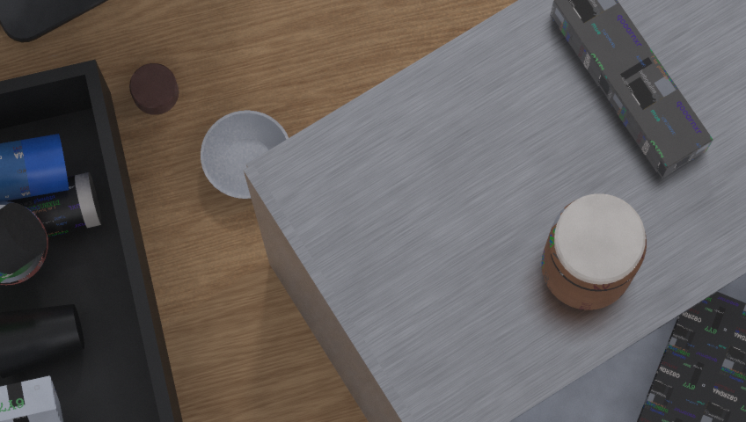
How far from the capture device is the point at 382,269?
1.755 metres

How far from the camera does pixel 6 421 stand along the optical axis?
6.600 feet

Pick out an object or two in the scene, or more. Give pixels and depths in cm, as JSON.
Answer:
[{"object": "cylinder", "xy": [154, 89], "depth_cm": 218.5}, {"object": "jar", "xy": [593, 251], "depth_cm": 163.8}]

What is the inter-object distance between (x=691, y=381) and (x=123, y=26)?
30.69 inches

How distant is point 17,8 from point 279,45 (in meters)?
0.293

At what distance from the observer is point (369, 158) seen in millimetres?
1778

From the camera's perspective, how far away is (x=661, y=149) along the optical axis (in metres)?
1.736

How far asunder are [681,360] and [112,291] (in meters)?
0.649

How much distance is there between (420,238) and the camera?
1761mm

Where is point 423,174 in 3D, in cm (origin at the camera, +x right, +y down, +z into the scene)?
(4.5, -3.2, 177.4)

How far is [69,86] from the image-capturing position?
2.119 meters

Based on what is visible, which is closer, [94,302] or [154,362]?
[154,362]

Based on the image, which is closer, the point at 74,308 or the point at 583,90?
the point at 583,90

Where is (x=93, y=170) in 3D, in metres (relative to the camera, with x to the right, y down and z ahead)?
(-0.304, -0.043, 2.191)

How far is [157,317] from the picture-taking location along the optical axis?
211.1 cm

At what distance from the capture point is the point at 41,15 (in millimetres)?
2225

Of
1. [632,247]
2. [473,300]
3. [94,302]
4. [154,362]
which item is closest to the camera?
[632,247]

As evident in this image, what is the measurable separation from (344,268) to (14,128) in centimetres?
59.5
